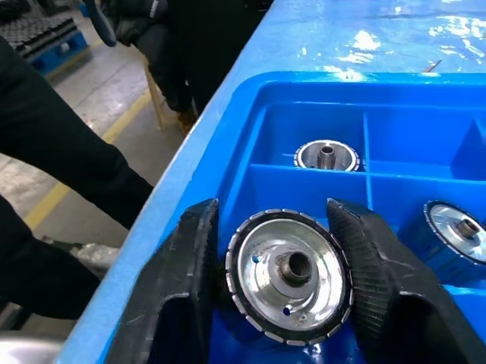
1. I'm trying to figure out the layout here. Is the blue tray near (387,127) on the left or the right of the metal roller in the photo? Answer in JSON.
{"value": "right"}
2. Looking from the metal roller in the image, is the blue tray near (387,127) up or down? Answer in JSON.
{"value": "up"}
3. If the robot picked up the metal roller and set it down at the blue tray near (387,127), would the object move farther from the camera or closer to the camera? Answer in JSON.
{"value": "farther"}
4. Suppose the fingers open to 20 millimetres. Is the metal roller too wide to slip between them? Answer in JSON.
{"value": true}
